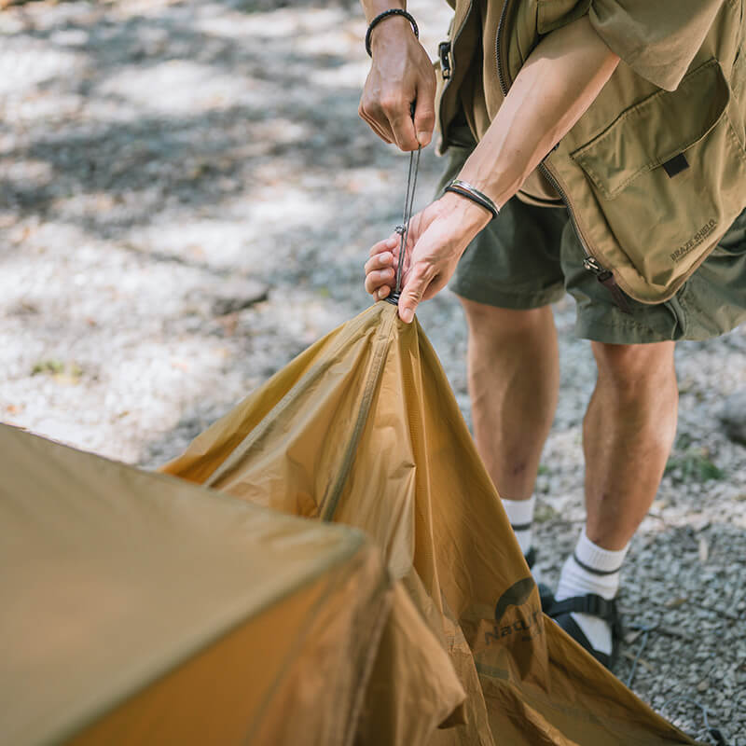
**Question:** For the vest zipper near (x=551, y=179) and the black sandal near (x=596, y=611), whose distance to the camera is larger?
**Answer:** black sandal

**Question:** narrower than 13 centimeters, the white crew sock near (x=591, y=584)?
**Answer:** yes

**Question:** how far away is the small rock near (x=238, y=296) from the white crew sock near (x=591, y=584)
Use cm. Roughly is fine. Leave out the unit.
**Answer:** 125

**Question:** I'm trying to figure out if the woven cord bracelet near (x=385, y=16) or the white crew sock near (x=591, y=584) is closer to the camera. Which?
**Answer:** woven cord bracelet

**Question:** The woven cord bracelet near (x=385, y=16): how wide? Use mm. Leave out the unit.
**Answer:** 67

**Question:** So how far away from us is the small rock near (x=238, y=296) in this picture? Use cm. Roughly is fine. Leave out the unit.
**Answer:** 283

